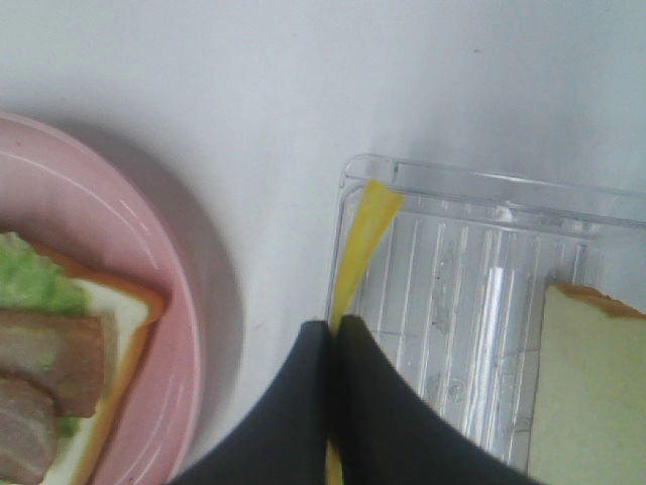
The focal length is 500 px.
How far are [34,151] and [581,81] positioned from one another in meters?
0.246

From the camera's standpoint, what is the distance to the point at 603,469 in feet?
0.600

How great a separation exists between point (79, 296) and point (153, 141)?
7.6 centimetres

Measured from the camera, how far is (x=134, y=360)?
0.735 ft

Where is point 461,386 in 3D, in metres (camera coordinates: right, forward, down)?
(0.064, 0.235, 0.075)

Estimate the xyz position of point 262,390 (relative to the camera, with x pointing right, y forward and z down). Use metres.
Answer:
(-0.029, 0.239, 0.079)

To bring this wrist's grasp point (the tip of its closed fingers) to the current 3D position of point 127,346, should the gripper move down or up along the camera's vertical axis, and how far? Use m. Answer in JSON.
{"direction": "down", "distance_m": 0.021}

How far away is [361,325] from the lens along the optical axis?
112mm

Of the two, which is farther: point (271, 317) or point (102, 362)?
point (271, 317)

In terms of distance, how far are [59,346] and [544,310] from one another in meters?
0.209

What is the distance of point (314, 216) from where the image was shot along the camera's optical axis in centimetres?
23.5

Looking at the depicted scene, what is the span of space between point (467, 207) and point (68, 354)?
18.3cm

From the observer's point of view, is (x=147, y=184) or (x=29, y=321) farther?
(x=147, y=184)

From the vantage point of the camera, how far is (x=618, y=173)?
0.229 m

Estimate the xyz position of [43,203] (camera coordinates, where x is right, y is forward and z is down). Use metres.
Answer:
(-0.128, 0.234, -0.009)

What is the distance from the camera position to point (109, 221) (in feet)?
0.757

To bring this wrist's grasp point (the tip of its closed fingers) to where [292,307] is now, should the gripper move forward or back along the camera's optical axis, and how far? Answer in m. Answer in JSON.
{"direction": "forward", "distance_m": 0.117}

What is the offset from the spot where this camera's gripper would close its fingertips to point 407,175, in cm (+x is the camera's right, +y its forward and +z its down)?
(3.1, 7.0, -5.0)

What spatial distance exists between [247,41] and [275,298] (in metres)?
0.119

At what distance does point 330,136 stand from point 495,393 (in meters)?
0.140

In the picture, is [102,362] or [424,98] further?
[424,98]

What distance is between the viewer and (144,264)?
23.0cm

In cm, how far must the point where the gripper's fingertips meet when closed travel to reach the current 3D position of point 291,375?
3.1

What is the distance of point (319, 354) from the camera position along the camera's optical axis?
98 mm

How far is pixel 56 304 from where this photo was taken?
0.214 m
